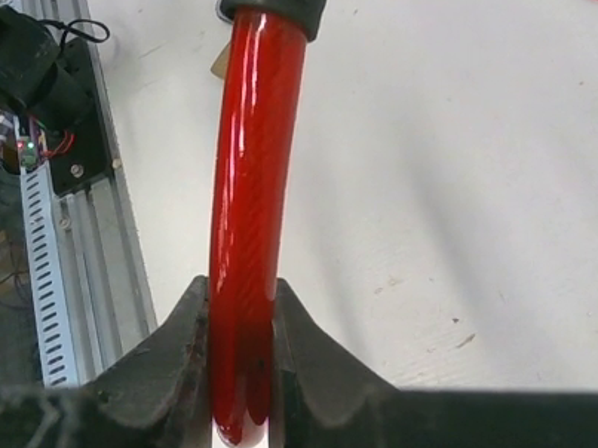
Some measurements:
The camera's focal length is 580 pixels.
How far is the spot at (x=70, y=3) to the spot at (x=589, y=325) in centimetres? 65.4 cm
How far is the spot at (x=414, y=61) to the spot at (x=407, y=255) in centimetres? 17.8 cm
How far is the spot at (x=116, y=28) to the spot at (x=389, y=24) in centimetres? 31.6 cm
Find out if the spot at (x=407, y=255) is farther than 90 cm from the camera No
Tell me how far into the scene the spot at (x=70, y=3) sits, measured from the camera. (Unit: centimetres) 69.1 cm
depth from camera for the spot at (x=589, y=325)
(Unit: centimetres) 40.5 cm
